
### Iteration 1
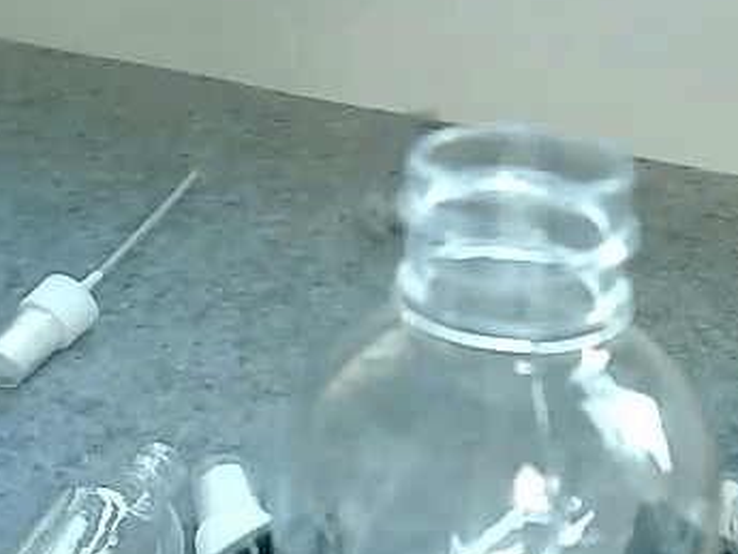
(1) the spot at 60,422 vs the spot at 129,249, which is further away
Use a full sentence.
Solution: Between the spot at 60,422 and the spot at 129,249, the greater distance from the camera belongs to the spot at 129,249.
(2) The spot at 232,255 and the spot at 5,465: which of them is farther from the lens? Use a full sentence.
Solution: Looking at the spot at 232,255 and the spot at 5,465, the one further back is the spot at 232,255.
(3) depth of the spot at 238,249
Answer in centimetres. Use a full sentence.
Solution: From where the picture was taken, the spot at 238,249 is about 41.6 centimeters away.

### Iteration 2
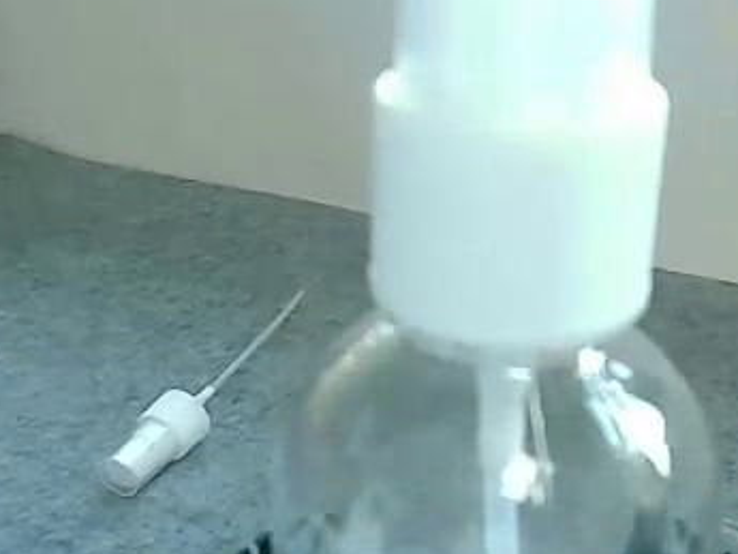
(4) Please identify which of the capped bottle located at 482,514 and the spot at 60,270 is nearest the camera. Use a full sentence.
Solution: In this photo, of the capped bottle located at 482,514 and the spot at 60,270, the one closer to the camera is the capped bottle located at 482,514.
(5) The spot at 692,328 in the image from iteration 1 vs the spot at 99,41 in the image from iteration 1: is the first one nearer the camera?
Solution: Yes.

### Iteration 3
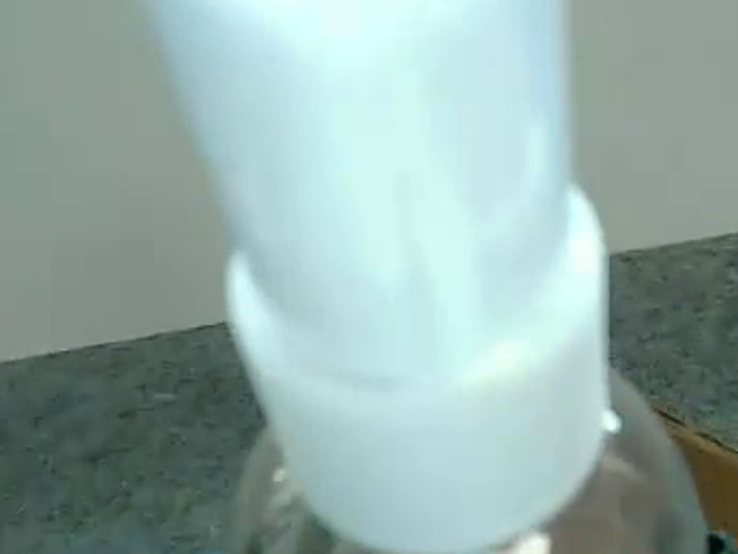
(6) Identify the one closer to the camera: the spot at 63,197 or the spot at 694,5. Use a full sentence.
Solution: Between the spot at 63,197 and the spot at 694,5, the one more in the foreground is the spot at 694,5.
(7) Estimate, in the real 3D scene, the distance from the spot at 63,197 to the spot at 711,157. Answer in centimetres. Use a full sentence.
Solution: The Euclidean distance from the spot at 63,197 to the spot at 711,157 measures 25.5 centimeters.
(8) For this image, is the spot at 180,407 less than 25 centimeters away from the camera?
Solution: No.

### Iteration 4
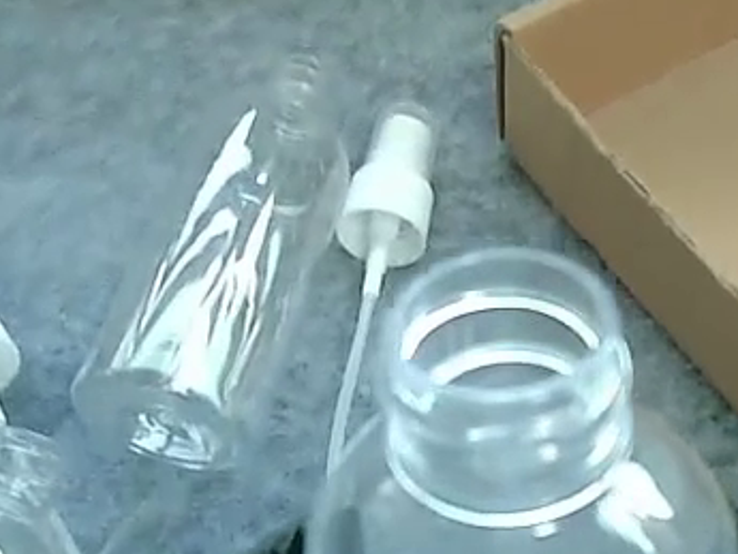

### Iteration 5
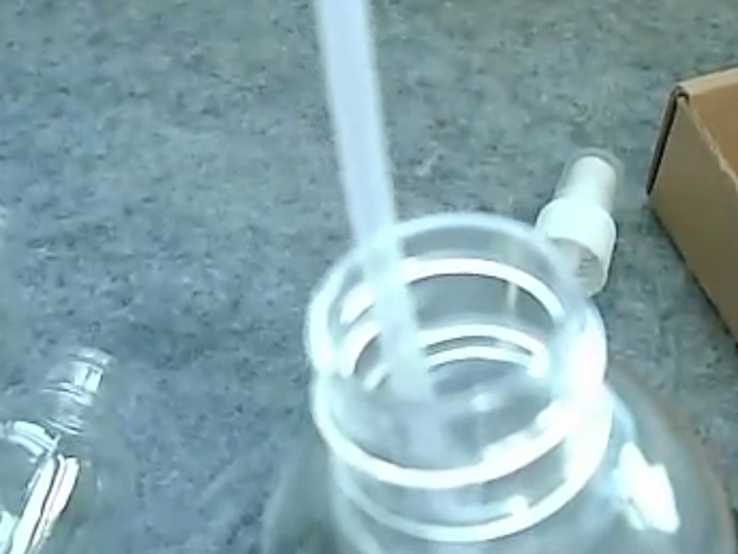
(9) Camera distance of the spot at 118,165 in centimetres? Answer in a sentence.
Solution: The distance between the camera and the spot at 118,165 comes out to 29.8 centimeters.
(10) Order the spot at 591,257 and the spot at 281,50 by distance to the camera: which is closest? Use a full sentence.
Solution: When the spot at 591,257 and the spot at 281,50 are compared by distance to the camera, the closer is the spot at 591,257.
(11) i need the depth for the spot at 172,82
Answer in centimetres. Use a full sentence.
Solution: The spot at 172,82 has a depth from the camera of 32.2 centimeters.
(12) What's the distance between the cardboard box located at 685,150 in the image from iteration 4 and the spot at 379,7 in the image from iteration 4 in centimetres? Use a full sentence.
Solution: The straight-line distance between the cardboard box located at 685,150 in the image from iteration 4 and the spot at 379,7 in the image from iteration 4 is 11.4 centimeters.
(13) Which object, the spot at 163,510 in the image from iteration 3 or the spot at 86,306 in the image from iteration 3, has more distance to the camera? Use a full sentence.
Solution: In terms of distance to the camera, between the spot at 163,510 in the image from iteration 3 and the spot at 86,306 in the image from iteration 3 the larger belongs to the spot at 86,306 in the image from iteration 3.
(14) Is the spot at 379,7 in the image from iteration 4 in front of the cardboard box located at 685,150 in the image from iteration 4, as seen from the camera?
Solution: No.
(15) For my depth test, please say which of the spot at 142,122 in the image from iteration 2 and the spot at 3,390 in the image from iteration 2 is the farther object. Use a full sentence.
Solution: Depth comparison of the spot at 142,122 in the image from iteration 2 and the spot at 3,390 in the image from iteration 2: the farther is the spot at 142,122 in the image from iteration 2.
